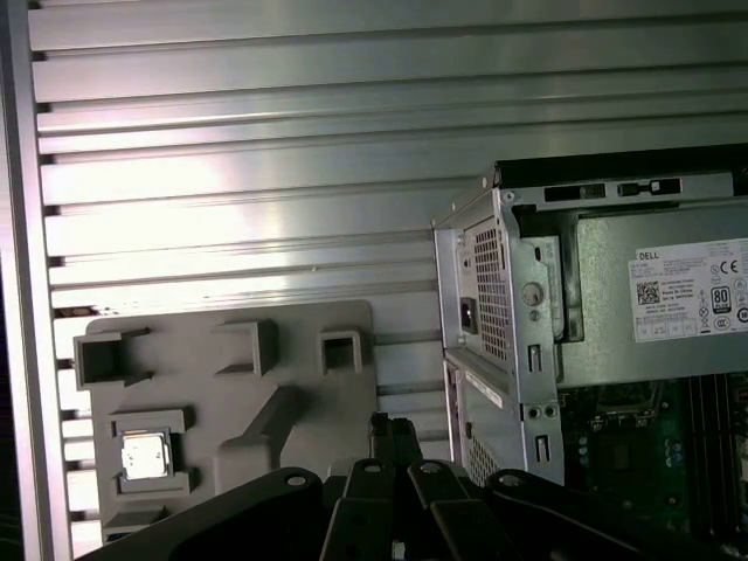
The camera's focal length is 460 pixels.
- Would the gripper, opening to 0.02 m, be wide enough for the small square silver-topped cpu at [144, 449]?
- no
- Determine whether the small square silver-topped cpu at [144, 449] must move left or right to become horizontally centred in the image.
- right
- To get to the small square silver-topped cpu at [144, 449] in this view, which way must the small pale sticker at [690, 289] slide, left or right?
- left
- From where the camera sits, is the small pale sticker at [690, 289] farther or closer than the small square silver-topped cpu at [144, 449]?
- closer
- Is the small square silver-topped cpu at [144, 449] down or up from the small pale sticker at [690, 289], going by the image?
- down
